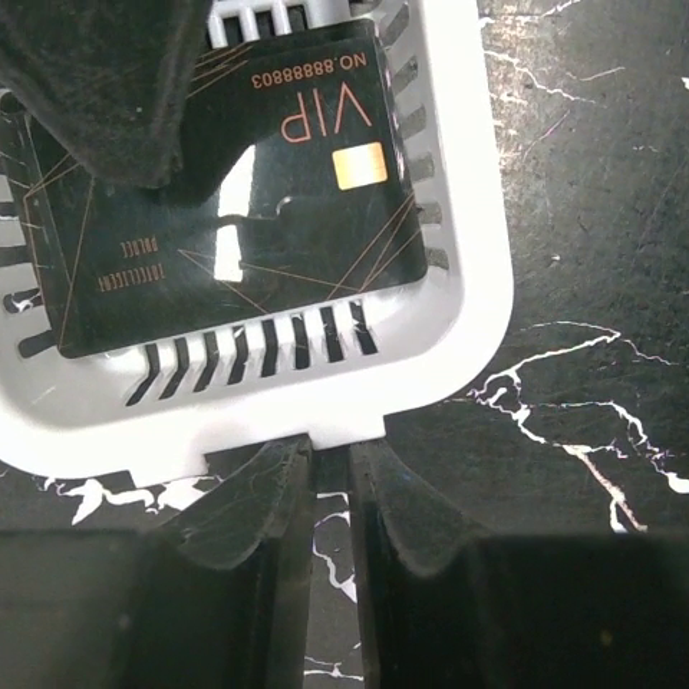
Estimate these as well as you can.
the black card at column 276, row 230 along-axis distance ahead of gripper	25 mm
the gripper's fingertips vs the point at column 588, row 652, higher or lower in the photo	higher
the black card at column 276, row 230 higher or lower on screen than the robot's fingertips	higher
